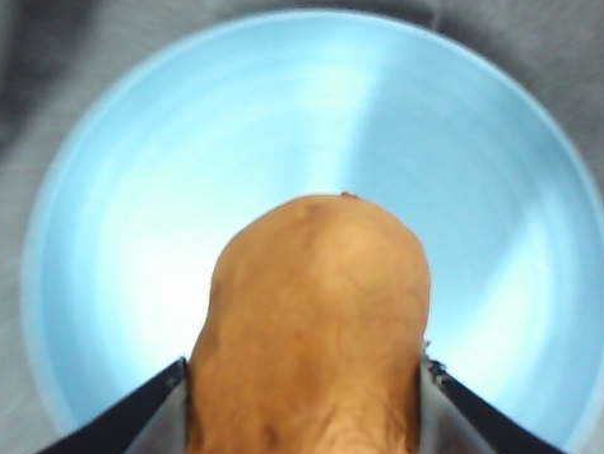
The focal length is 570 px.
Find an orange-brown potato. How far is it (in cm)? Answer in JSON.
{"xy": [303, 416], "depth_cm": 10.5}
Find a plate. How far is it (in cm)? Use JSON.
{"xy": [266, 110], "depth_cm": 20.2}
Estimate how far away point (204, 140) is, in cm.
20.5
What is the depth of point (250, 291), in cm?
11.7
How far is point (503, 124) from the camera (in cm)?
19.3
